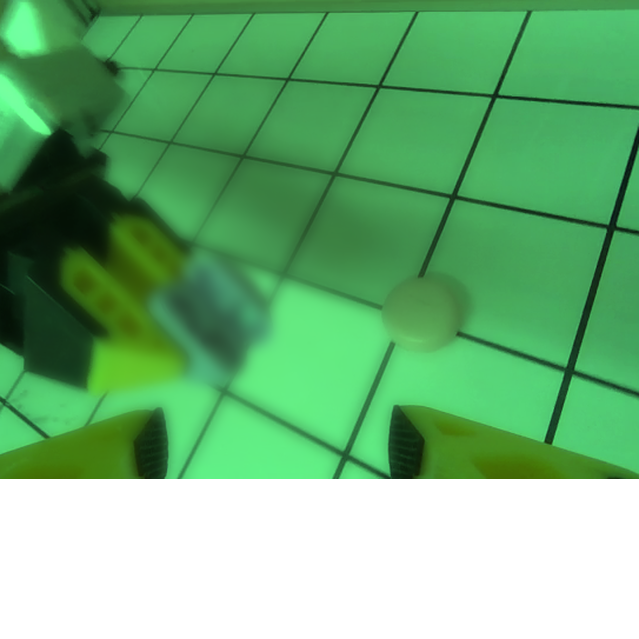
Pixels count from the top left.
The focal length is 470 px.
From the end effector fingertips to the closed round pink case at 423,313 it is 224 mm.
